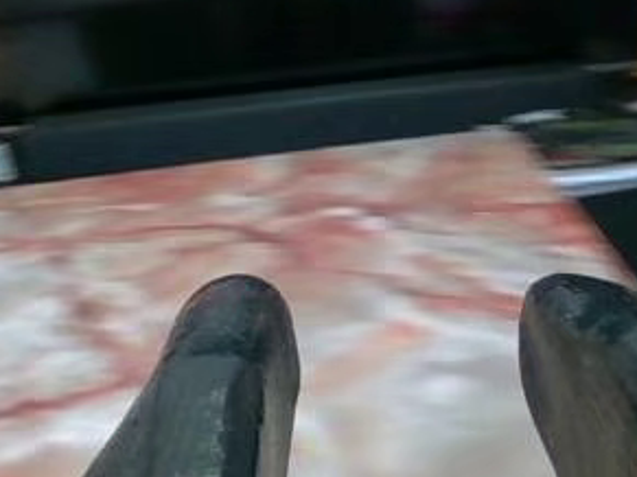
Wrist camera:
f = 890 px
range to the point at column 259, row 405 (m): 0.070
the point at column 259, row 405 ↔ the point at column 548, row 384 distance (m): 0.038
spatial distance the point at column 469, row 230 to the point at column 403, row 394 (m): 0.194
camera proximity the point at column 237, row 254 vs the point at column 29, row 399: point at column 29, row 399
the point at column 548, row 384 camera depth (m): 0.095
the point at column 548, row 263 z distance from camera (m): 0.556
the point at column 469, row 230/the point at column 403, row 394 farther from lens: point at column 469, row 230
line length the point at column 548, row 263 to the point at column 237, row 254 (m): 0.210
